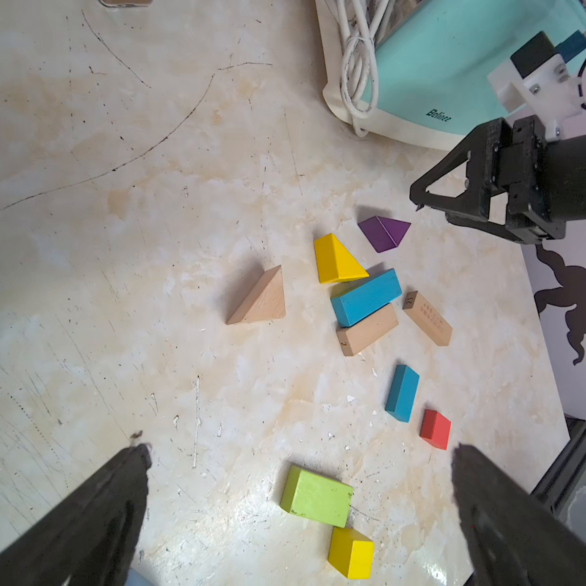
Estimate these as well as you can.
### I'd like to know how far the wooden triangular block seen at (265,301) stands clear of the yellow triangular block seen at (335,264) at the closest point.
6.0 centimeters

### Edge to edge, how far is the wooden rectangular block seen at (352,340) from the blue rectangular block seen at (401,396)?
4.1 centimeters

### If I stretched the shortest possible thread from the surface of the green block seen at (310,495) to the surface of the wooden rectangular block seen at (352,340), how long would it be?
9.9 centimeters

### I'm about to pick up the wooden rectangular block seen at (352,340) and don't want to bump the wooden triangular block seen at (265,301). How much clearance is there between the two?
7.8 centimeters

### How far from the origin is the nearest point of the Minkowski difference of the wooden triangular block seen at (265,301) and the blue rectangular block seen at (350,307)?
7.3 centimeters

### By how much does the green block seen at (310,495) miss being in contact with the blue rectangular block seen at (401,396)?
8.4 centimeters

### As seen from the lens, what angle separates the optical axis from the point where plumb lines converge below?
35 deg

